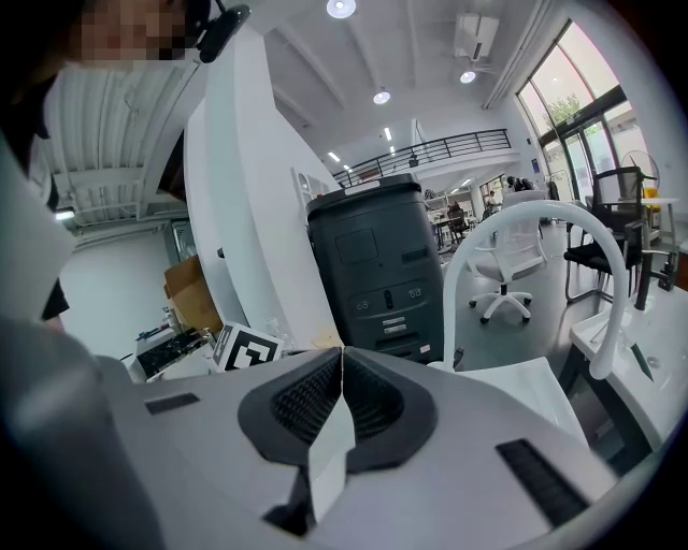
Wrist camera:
Judge whether pixel (224, 141) lies more than 10 cm away from the camera. Yes or no?

yes

How far is pixel (373, 285) from me, looking through this camera? Report lengths in centimeters. Roughly is fine. Use a full sentence.

The picture puts pixel (373, 285) at a depth of 66 cm.

is pixel (262, 204) closer than 100 cm to the camera
Yes or no?

yes

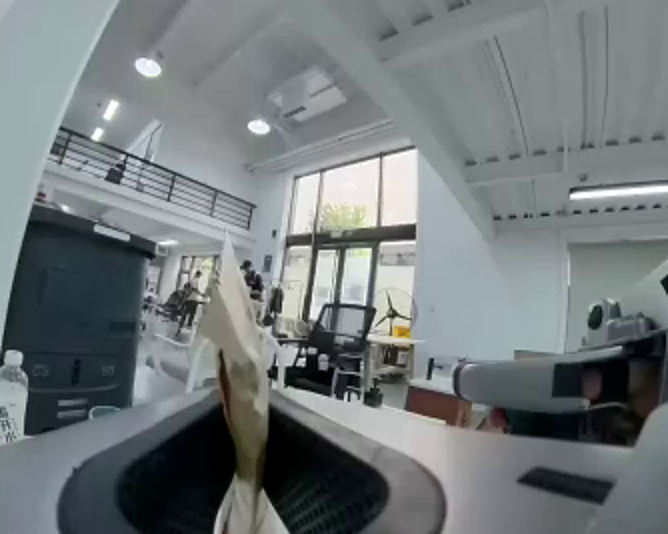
Judge whether pixel (165, 245) lies more than 390 cm away from the camera. Yes or no?

yes

How far is pixel (199, 193) from me, looking through this camera? Report lengths in centimeters. Roughly is fine. Use a full sentence.

The picture puts pixel (199, 193) at a depth of 617 cm.

is pixel (255, 183) closer than 1200 cm to the camera
Yes or no?

yes

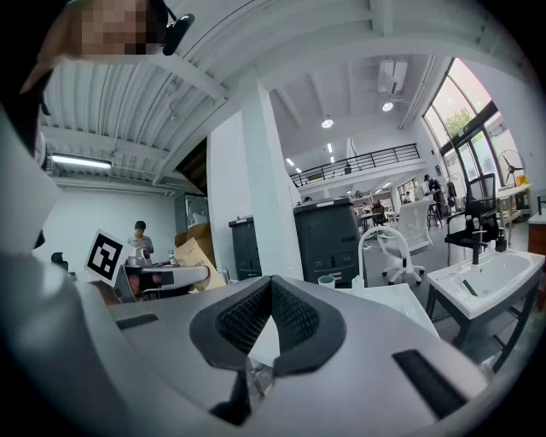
Judge whether pixel (308, 122) lies more than 300 cm away from the camera. Yes or no?

yes

How far is pixel (348, 126) from me, looking through this camera? Report lengths in centimeters. Roughly is fine. Use a full sentence.

The picture puts pixel (348, 126) at a depth of 460 cm.

is pixel (379, 163) closer than 250 cm to the camera
Yes or no?

no

